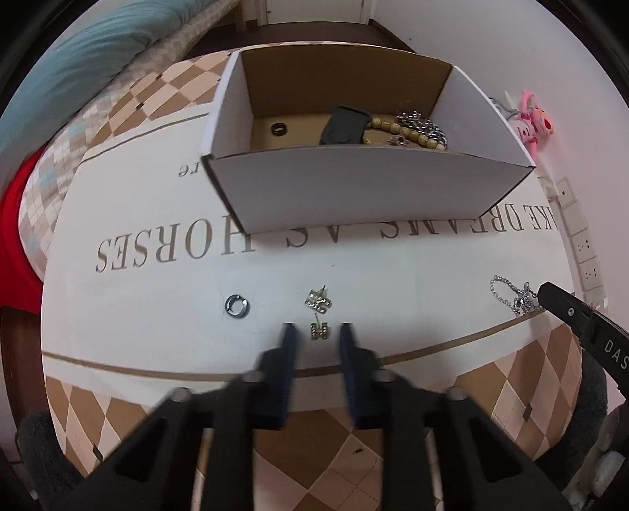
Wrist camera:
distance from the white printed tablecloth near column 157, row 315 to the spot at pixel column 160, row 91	29.5 cm.
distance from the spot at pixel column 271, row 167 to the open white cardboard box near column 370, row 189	5.1 cm.
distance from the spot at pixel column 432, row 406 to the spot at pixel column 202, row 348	12.2 cm.
